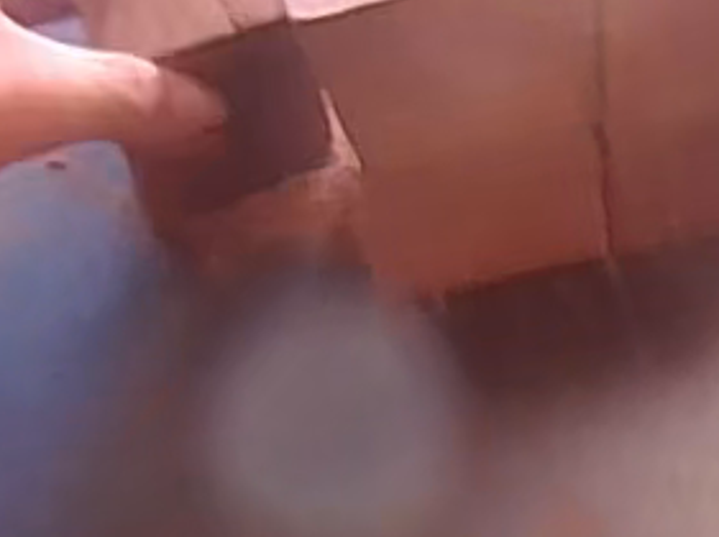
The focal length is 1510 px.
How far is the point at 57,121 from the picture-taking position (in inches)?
13.43

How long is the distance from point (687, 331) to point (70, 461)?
0.505 feet

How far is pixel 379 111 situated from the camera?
1.060ft

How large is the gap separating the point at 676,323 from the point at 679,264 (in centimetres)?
1.8

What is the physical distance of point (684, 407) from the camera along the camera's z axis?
0.354m

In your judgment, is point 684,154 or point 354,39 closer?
point 354,39

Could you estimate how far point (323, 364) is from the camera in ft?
1.242

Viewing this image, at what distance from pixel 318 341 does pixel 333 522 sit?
0.049m

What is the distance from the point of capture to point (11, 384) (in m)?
0.390

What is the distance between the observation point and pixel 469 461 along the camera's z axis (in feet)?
1.168

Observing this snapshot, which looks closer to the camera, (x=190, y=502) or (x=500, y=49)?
(x=500, y=49)

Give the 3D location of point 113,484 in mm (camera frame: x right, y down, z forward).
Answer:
(-59, 52, 372)

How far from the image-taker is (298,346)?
15.08 inches

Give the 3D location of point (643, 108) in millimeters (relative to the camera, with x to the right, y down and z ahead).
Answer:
(64, -36, 336)

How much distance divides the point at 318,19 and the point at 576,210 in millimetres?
94

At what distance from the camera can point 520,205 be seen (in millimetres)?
362

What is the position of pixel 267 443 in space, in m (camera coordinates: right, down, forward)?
(-0.022, 0.042, 0.370)

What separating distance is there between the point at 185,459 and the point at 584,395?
98 millimetres

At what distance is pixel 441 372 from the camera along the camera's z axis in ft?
1.214

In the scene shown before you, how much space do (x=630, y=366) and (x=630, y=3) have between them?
0.313ft
